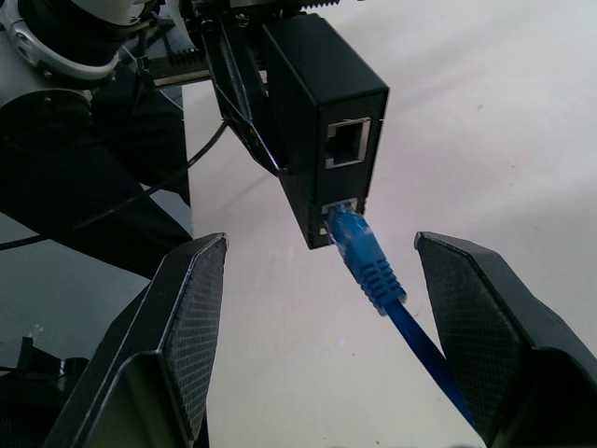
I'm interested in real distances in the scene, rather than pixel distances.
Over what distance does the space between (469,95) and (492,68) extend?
0.03 meters

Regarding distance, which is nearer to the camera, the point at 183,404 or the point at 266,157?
the point at 183,404

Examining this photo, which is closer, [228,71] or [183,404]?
[183,404]

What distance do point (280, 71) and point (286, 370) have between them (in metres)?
0.17

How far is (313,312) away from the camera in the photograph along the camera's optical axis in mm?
233

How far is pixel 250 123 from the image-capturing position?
11.1 centimetres

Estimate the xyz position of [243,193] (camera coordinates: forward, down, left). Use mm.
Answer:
(306, -25, 41)

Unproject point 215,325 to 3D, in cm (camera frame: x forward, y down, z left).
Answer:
(8.8, 2.4, 1.9)

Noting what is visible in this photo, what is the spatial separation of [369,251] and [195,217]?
241 millimetres

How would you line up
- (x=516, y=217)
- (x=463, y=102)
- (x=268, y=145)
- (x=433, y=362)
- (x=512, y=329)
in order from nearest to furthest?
1. (x=512, y=329)
2. (x=433, y=362)
3. (x=268, y=145)
4. (x=516, y=217)
5. (x=463, y=102)

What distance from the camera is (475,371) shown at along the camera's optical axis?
0.07 meters

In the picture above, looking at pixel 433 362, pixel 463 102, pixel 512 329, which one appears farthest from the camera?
pixel 463 102

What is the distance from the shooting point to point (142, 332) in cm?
6.1

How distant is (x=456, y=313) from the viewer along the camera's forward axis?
8.0 cm

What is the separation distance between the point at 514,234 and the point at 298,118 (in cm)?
17.0

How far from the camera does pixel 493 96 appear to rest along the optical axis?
0.871 ft

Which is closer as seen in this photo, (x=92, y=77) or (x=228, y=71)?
(x=228, y=71)

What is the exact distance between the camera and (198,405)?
0.07m

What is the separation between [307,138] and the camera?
0.10m

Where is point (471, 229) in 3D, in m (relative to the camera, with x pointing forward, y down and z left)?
(0.220, 0.003, -0.106)

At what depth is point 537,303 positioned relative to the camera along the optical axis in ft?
0.21

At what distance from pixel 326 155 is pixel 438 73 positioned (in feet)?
0.82

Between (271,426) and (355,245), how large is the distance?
0.516 ft
